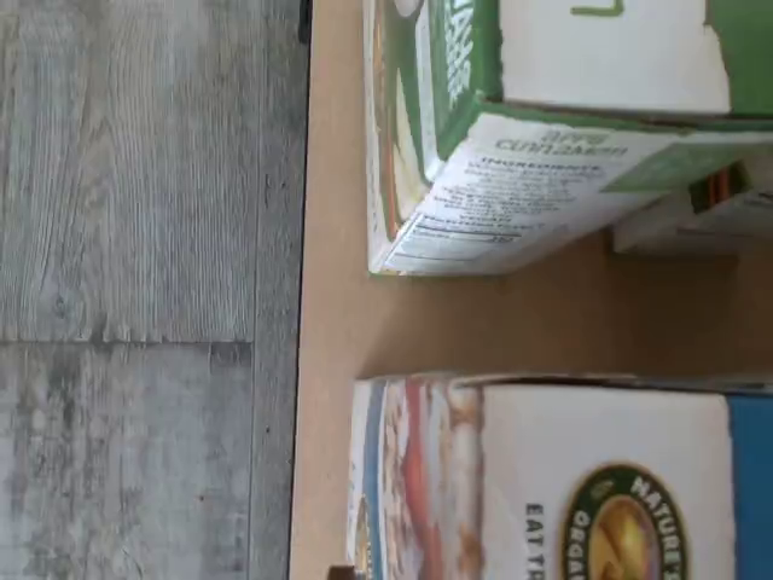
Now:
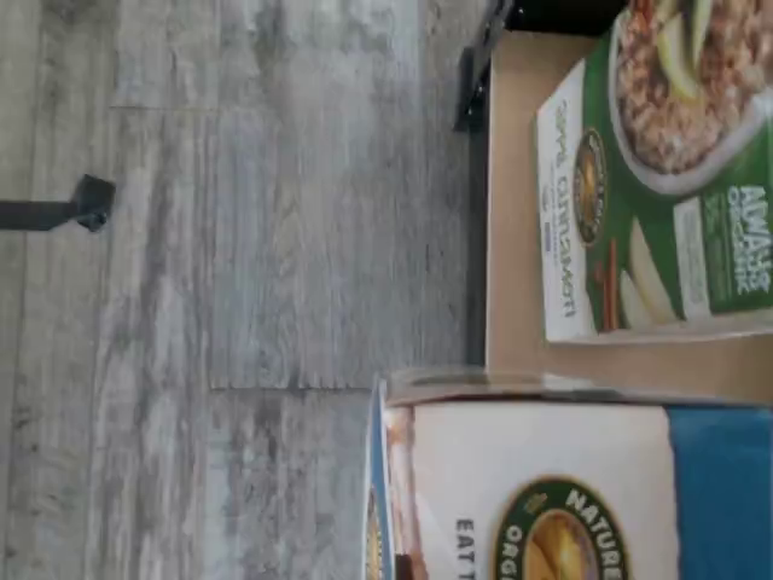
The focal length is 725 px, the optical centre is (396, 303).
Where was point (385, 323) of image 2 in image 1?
[213, 265]
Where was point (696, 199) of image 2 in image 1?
out of view
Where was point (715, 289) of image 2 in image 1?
[437, 118]
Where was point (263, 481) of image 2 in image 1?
[57, 451]
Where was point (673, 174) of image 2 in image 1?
out of view
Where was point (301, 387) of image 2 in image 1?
[107, 340]
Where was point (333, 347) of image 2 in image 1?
[149, 293]
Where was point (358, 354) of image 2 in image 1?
[178, 302]
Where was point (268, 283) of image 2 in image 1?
[71, 216]
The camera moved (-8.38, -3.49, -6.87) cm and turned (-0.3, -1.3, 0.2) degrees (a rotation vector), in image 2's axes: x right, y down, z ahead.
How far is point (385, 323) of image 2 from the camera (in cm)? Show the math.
Same point in image 1: (213, 265)
Lens distortion: small
Without the rotation = (213, 265) rotated by (0.3, 1.3, -0.2) degrees = (230, 262)
Disparity in x = 230 - 385 = -155 px
Pixels from centre = 230 - 396 = -166 px
Depth = (focal length · move right - pixels from centre · move ahead) / disparity = (725 · (-8.38) - (-166) · (-6.87)) / (-155) = (-6075.5 - 1140.42) / (-155) = -7215.92 / (-155) = 46.6 cm
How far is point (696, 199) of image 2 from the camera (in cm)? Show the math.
Same point in image 1: out of view, so can't triangulate
Depth by eye ≈ 22.8 cm
